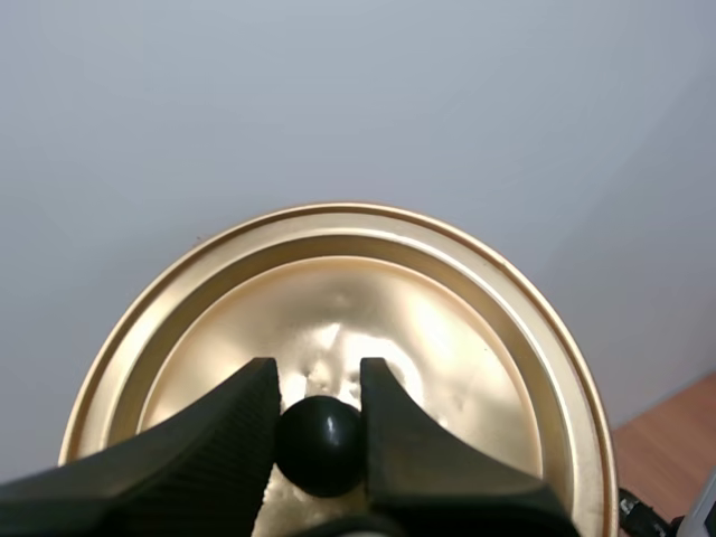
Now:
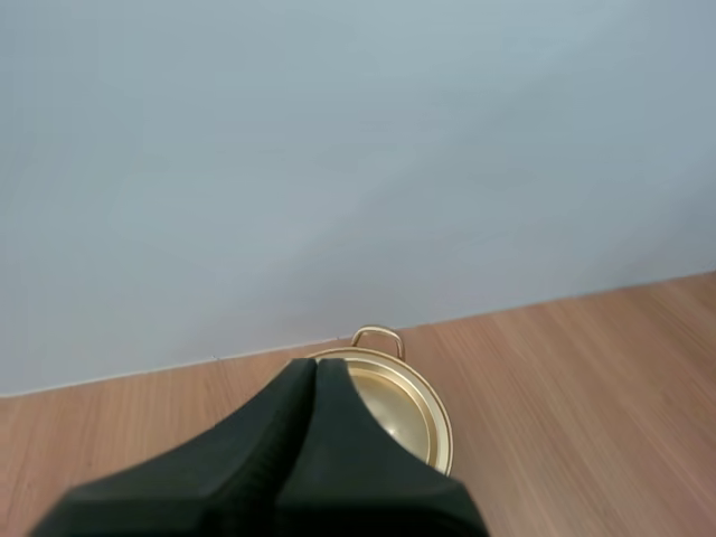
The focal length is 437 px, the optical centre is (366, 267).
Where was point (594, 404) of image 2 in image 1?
out of view
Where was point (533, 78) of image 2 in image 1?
[540, 269]
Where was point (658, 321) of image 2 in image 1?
out of view
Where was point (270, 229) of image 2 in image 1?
hidden
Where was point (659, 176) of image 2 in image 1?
[699, 278]
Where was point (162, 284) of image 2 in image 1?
out of view
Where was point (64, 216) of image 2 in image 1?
out of view
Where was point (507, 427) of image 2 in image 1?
out of view
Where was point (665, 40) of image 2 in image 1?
[652, 188]
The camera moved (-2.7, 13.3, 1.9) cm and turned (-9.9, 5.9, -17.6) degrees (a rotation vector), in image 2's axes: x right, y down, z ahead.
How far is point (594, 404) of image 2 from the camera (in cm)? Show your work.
Same point in image 1: out of view, so can't triangulate
Depth ≈ 48.4 cm
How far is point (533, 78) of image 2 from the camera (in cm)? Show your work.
Same point in image 1: (540, 269)
Lens distortion: small
With the camera's turn undone = (540, 269) rotated by (9.9, -5.9, 17.6) degrees = (494, 240)
Disparity in y = 240 - 78 = 162 px
Pixels from centre = 240 - 267 = -27 px
Depth = (focal length * move down - pixels from centre * move ahead) / disparity = (437 * 13.3 - (-27) * 1.9) / 162 = (5812.1 - (-51.3)) / 162 = 5863.4 / 162 = 36.2 cm
